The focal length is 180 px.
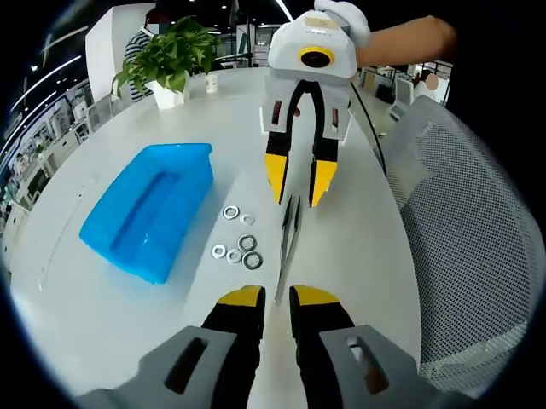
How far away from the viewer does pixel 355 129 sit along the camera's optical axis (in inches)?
14.20

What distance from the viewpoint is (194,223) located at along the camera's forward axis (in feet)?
0.61

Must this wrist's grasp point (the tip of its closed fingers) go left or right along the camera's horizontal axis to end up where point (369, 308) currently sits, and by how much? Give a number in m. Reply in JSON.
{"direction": "right", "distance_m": 0.081}

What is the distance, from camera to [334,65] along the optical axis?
10.7cm

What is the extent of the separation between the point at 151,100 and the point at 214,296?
1.07 m

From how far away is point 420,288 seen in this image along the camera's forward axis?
15.0cm

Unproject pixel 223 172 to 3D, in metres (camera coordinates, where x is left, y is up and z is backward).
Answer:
(0.074, 0.046, -0.246)

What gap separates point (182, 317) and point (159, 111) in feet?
2.24

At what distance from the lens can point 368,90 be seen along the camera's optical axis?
3.81 meters

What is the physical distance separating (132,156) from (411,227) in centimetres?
53.5

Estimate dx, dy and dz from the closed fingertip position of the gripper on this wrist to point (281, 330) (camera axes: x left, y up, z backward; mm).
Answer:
(-1, -42, -4)

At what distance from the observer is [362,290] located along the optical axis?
0.14 metres

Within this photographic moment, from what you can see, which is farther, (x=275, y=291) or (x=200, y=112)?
(x=200, y=112)

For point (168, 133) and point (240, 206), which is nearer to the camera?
point (240, 206)

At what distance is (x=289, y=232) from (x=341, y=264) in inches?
2.46

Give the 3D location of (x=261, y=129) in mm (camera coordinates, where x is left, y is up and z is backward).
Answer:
(30, 152, -338)

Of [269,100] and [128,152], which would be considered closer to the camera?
[269,100]

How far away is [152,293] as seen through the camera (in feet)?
0.42

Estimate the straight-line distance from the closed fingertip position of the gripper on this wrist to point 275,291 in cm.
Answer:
3.1

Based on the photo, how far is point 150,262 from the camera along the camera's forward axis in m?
0.12

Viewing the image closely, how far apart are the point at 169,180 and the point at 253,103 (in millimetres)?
359

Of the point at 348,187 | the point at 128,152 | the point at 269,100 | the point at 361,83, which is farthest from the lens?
the point at 361,83

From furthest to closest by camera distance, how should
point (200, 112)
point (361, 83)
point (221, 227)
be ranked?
point (361, 83), point (200, 112), point (221, 227)

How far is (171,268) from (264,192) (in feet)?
0.45

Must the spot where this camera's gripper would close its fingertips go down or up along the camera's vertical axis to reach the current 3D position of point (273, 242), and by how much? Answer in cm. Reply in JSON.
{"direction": "up", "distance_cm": 2.2}

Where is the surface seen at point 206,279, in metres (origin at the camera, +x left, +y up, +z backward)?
(0.064, -0.068, -0.147)

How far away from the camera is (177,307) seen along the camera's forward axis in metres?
0.12
